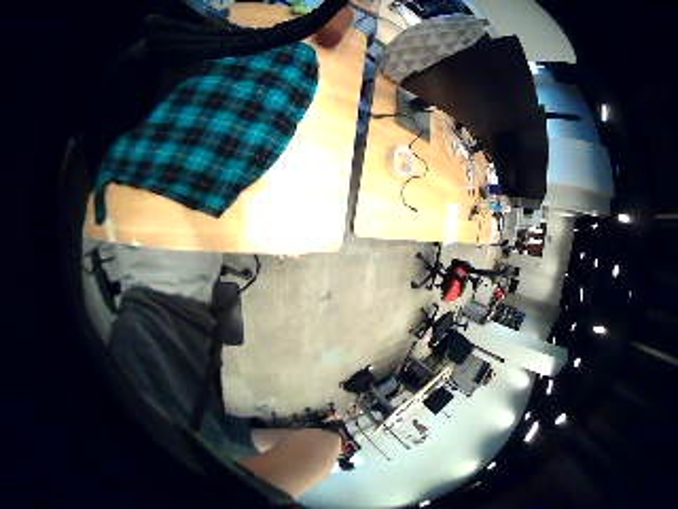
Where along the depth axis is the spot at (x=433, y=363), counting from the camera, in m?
2.653m

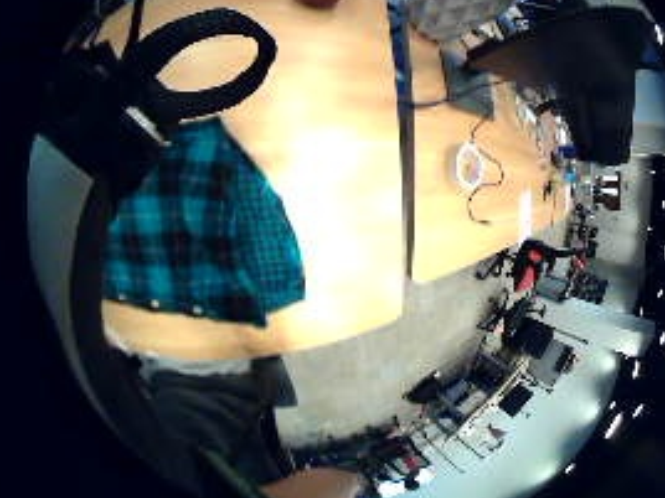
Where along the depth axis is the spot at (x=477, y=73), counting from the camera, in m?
0.279m

